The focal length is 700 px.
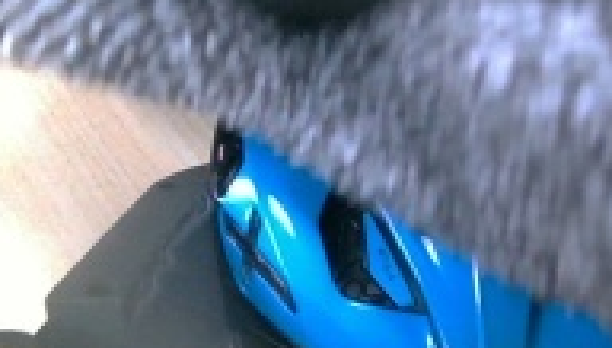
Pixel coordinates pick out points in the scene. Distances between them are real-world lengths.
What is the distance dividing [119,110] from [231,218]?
0.179 feet

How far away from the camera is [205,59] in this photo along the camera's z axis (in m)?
0.066

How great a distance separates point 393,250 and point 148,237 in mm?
31

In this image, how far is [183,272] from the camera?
8.7cm

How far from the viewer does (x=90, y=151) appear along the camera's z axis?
12.8cm

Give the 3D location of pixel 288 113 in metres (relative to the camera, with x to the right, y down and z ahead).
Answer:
(-0.001, -0.006, 0.068)

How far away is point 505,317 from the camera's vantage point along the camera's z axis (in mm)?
75

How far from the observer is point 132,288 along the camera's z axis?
0.079m

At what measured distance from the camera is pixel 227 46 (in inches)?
2.52

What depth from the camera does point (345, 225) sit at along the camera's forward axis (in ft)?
0.269

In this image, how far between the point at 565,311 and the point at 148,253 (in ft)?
0.160

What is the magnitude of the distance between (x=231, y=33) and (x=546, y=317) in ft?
0.149

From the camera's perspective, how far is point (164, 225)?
91 millimetres

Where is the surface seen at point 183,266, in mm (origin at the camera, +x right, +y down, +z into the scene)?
(-14, 11, 87)

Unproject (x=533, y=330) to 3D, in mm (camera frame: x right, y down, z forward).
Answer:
(25, 17, 74)

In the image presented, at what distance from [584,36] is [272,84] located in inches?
1.23

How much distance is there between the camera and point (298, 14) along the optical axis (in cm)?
5.7

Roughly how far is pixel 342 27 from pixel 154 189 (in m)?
0.052
